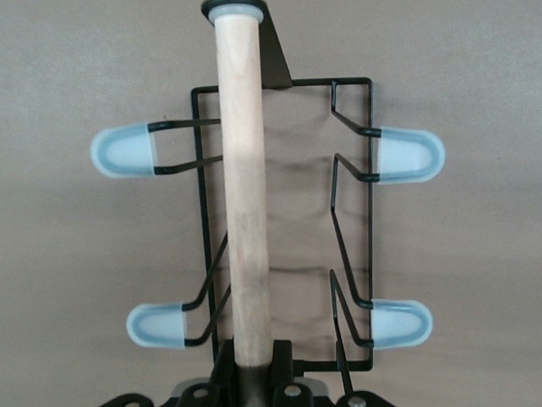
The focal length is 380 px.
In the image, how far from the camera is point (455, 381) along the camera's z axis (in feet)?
1.006

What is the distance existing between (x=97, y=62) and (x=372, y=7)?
0.670 feet

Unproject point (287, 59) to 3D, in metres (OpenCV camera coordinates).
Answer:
(0.012, -0.103, 0.278)

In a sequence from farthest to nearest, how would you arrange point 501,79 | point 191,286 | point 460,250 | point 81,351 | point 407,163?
1. point 81,351
2. point 191,286
3. point 460,250
4. point 501,79
5. point 407,163

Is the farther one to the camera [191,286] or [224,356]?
[191,286]

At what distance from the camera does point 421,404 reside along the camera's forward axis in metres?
0.313

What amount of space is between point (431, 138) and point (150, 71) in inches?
8.81

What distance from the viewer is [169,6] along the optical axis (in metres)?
0.280

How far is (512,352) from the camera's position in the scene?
11.68 inches

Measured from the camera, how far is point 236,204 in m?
0.126

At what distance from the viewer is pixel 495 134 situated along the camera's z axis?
0.271 meters

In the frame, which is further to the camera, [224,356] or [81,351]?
[81,351]

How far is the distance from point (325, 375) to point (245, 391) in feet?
0.677

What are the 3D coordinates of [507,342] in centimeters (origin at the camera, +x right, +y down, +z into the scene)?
(19.0, 11.1, 29.6)

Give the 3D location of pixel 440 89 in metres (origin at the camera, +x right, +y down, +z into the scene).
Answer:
(0.120, -0.081, 0.270)

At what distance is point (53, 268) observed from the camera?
32.8 cm

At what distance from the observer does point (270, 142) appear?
0.949ft

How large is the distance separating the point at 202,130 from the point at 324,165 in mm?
96

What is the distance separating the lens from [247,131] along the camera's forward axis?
0.123 meters

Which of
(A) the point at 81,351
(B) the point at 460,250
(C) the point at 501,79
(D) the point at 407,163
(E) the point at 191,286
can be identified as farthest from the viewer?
(A) the point at 81,351

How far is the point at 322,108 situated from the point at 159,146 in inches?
5.02

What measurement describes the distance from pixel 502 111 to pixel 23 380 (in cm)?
46.3

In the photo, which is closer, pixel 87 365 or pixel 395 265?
pixel 395 265
